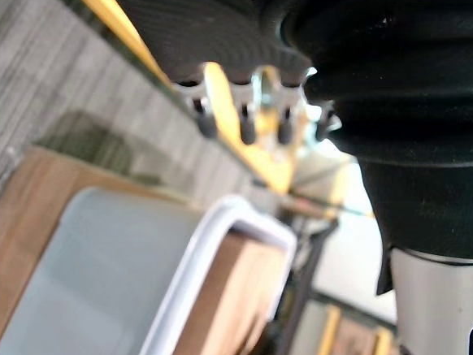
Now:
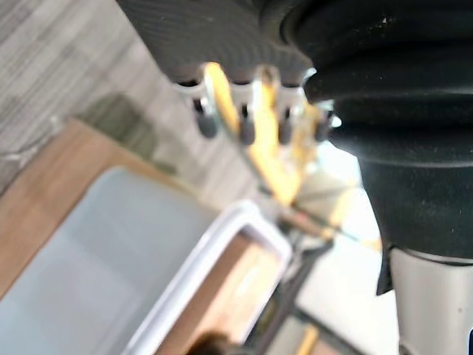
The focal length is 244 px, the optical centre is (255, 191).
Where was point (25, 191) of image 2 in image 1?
out of view
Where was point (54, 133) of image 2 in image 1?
[15, 166]
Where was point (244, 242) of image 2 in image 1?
[238, 240]
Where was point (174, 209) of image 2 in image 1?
[154, 221]
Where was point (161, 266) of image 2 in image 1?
[150, 286]
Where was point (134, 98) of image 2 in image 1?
[96, 112]
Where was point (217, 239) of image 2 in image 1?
[206, 243]
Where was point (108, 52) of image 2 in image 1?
[55, 67]
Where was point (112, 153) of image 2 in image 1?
[79, 173]
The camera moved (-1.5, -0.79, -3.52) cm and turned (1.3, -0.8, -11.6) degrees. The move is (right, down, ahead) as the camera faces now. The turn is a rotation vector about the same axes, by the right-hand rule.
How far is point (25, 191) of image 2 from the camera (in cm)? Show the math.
In image 1: out of view, so can't triangulate
Depth: about 45.6 cm
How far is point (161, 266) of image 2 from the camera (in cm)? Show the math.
In image 1: (150, 286)
Lens distortion: small
Corrected for the turn = (150, 286) rotated by (-1.3, 0.8, 11.6) degrees = (136, 269)
Disparity in x = 136 - 161 = -25 px
Pixels from centre = 136 - 255 = -119 px
Depth = (focal length * move right - pixels from centre * move ahead) / disparity = (244 * (-1.5) - (-119) * (-3.52)) / (-25) = (-366 - 418.88) / (-25) = -784.88 / (-25) = 31.4 cm
